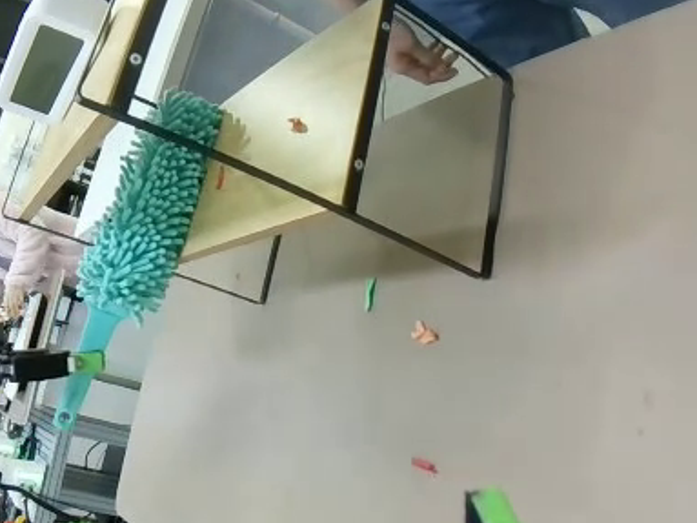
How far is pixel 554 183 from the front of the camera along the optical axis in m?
0.527

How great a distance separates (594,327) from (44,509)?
7.400ft

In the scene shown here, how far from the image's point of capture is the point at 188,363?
102.1 cm

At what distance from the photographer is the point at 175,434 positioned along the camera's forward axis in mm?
979

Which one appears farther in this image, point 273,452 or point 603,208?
point 273,452

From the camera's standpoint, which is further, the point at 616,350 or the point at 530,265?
the point at 530,265

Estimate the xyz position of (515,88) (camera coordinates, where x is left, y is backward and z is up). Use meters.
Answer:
(-0.162, -0.604, 0.166)

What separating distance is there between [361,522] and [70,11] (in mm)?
517

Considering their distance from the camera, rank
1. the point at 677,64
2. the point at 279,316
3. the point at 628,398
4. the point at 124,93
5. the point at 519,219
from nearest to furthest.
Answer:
the point at 124,93 < the point at 628,398 < the point at 677,64 < the point at 519,219 < the point at 279,316

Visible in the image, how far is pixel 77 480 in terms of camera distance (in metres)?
2.342

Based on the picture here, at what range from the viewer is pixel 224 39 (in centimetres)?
234.6

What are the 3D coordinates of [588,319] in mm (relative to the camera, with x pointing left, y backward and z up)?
(-176, -457, -39)

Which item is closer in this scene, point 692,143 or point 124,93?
point 124,93

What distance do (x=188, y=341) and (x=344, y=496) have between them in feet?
1.707

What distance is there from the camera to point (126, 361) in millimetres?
3219

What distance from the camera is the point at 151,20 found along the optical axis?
394mm

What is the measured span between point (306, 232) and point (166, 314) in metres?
0.454

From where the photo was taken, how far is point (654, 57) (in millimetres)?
474

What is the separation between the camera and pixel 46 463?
224.4cm

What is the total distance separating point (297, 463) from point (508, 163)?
382 mm

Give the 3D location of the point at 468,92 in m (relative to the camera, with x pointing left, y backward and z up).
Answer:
(-0.126, -0.659, 0.175)

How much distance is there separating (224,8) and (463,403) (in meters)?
2.215

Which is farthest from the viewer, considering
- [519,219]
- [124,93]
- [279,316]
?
[279,316]
